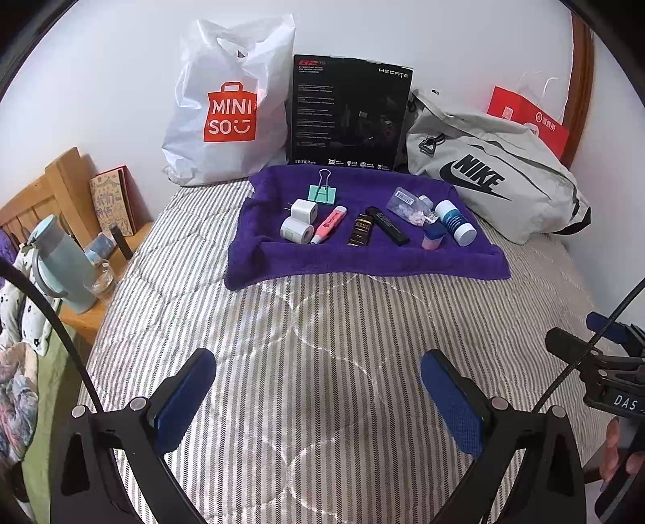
Estimate the camera's range to the spot at pixel (x=191, y=233).
32.5 centimeters
Estimate the camera's range to the blue-and-white bottle at (x=455, y=223).
32.0 centimeters
Estimate the camera's range to the white tape roll at (x=296, y=231).
28.9 centimeters
Estimate the camera's range to the green binder clip at (x=321, y=194).
36.4 centimeters
Estimate the camera's range to the black headset box at (x=348, y=117).
37.3 centimeters
Estimate the camera's range to the white Miniso bag at (x=229, y=105).
29.0 centimeters
I need to know which is nearer the camera, the black stick at (x=387, y=225) or the spot at pixel (x=239, y=199).
The black stick at (x=387, y=225)
